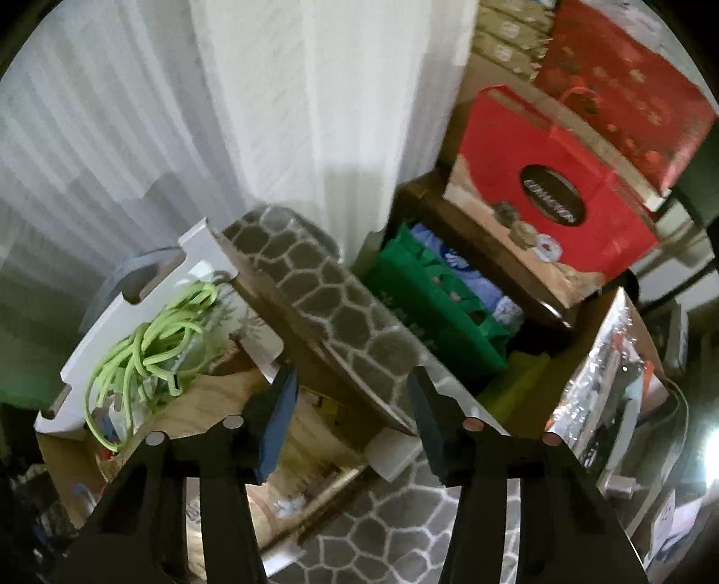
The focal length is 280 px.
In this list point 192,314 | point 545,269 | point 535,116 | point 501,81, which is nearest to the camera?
point 192,314

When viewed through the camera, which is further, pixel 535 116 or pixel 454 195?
pixel 454 195

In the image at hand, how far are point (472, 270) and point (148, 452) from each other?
602 millimetres

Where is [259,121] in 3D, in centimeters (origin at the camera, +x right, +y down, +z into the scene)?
(-8.0, -15.0, 19.3)

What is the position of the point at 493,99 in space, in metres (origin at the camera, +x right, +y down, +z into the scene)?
(0.185, -0.262, 0.262)

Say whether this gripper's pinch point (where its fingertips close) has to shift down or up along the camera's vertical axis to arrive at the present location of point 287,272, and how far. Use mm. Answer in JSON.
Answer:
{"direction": "up", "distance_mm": 55}

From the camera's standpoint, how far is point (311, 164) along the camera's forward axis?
28.1 cm

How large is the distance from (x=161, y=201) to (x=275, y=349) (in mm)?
308

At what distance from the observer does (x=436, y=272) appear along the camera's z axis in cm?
48.0

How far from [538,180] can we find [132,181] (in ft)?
1.807

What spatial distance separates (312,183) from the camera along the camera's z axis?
309 mm

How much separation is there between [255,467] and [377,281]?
505mm

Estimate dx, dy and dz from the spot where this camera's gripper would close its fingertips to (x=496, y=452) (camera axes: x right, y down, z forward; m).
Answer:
(0.038, 0.006, -0.070)

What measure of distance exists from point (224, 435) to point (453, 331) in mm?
458

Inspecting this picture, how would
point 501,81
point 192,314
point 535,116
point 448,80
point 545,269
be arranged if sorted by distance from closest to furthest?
point 192,314
point 535,116
point 501,81
point 448,80
point 545,269

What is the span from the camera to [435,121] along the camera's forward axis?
412mm

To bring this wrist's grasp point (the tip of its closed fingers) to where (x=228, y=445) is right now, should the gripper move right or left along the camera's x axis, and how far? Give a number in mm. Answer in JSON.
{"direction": "left", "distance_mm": 36}

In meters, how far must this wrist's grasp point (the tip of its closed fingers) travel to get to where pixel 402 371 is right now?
0.061

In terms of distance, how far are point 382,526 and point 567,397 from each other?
0.331 metres

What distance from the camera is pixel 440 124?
0.422 m

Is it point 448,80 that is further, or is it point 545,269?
point 545,269

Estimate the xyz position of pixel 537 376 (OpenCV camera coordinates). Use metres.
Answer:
(0.366, 0.159, 0.445)

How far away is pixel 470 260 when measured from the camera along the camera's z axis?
503 millimetres

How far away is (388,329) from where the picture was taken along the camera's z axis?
19.1 cm

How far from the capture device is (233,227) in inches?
8.86

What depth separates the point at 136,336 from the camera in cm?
14.3

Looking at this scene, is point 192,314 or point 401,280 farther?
point 401,280
